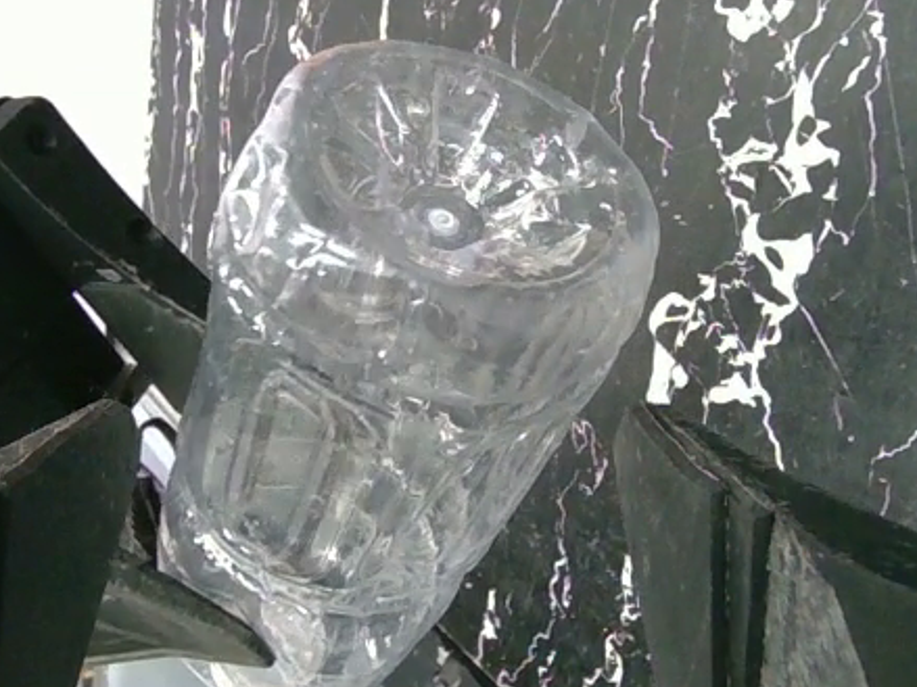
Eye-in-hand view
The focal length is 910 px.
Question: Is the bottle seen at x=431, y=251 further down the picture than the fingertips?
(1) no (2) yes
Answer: (1)

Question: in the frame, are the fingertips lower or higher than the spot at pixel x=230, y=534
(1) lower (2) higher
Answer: (2)

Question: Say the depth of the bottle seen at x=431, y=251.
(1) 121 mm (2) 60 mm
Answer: (1)

